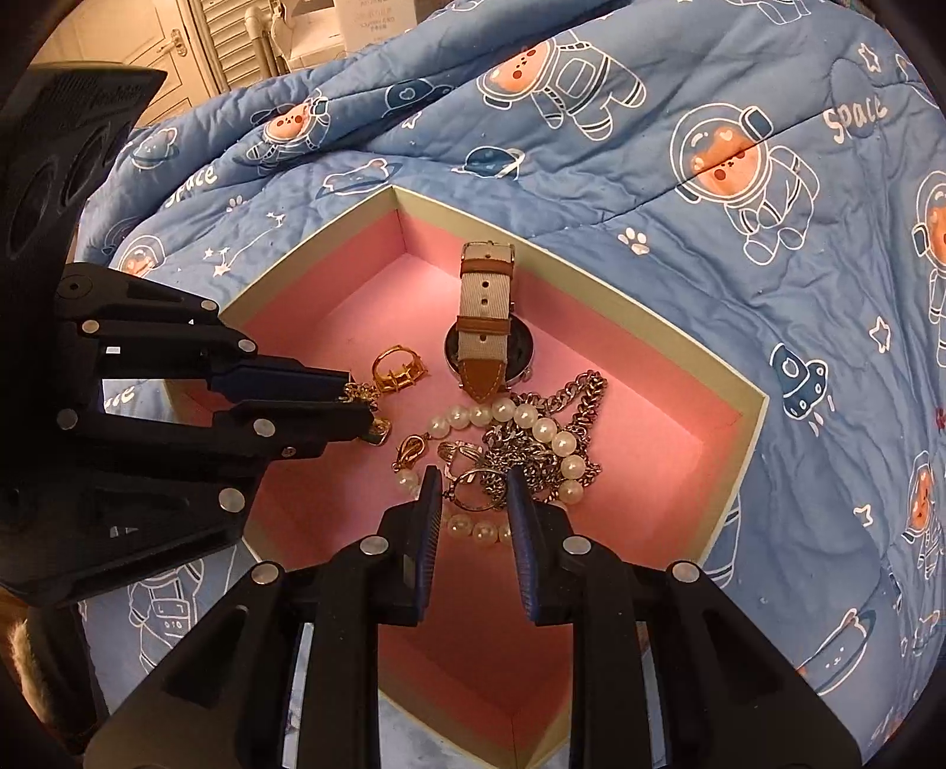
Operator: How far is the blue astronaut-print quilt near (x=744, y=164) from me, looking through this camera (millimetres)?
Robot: 139 mm
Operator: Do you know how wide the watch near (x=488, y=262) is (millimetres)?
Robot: 17 mm
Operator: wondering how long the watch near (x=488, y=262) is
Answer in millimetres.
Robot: 58 mm
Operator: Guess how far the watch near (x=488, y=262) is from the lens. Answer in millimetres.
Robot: 117 mm
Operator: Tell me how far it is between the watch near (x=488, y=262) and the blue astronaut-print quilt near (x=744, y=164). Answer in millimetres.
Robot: 179 mm
